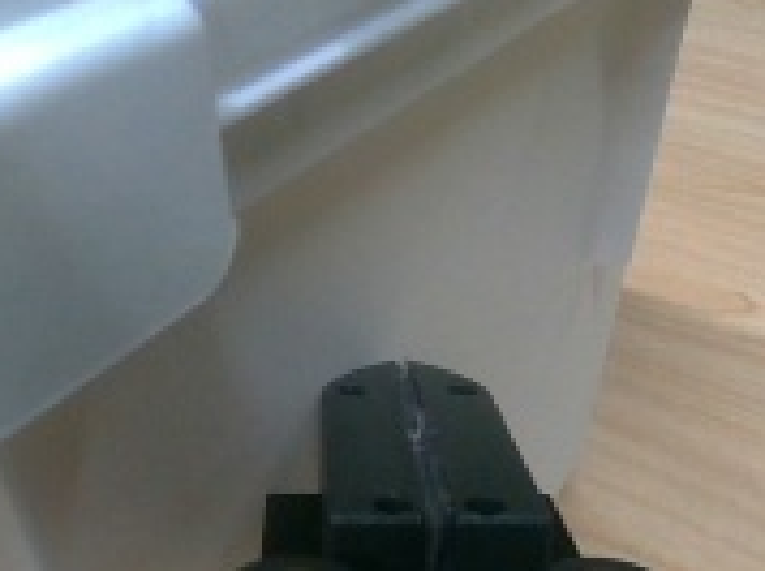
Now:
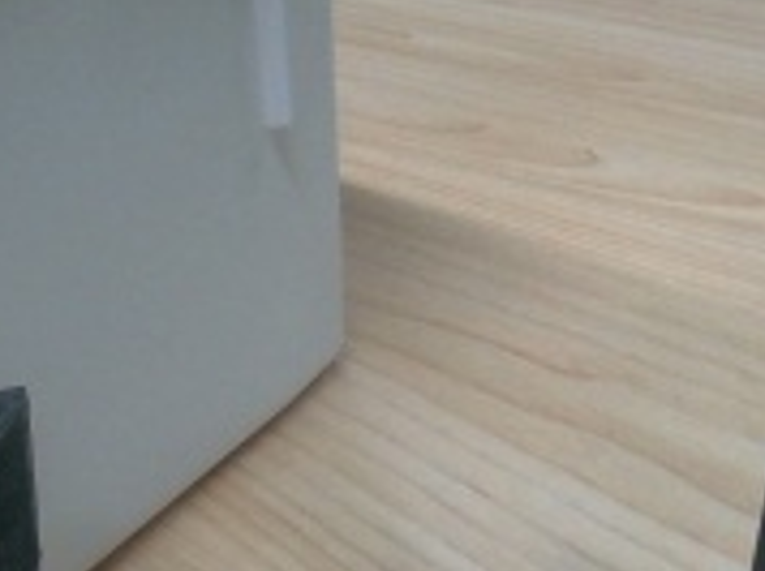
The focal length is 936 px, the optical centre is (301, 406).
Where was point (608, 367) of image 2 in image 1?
out of view
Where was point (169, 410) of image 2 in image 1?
out of view
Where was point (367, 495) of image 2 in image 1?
out of view
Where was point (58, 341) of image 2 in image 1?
out of view
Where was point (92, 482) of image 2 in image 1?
out of view
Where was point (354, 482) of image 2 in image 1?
out of view
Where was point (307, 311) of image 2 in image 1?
out of view
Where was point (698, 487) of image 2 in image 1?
out of view
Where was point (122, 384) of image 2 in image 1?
out of view
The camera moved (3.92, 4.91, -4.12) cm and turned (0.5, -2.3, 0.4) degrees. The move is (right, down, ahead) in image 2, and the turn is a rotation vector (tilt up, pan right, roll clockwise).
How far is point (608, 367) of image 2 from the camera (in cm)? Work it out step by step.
Same point in image 1: out of view, so can't triangulate
Depth ≈ 20.6 cm
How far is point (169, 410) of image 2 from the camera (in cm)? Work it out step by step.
Same point in image 1: out of view, so can't triangulate
Depth ≈ 16.7 cm
